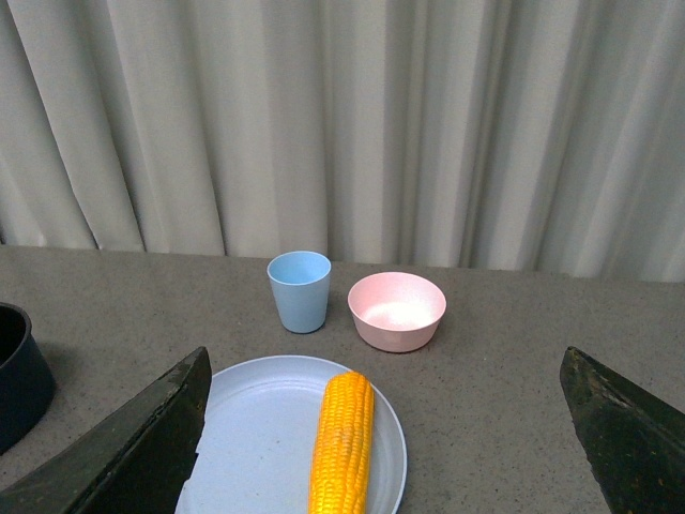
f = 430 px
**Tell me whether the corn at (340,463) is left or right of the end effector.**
Left.

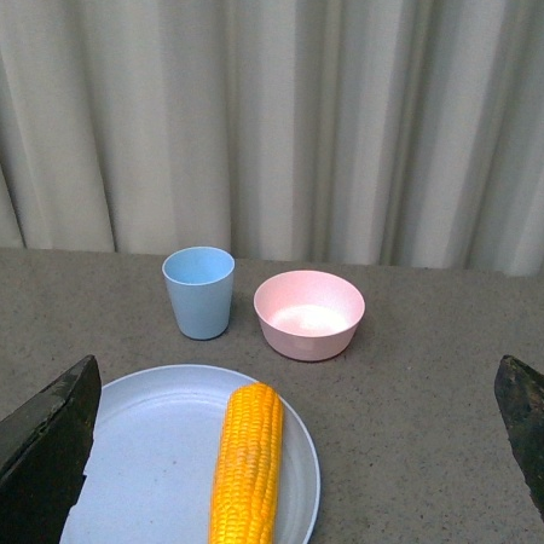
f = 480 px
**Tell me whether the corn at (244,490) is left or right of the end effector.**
Left.

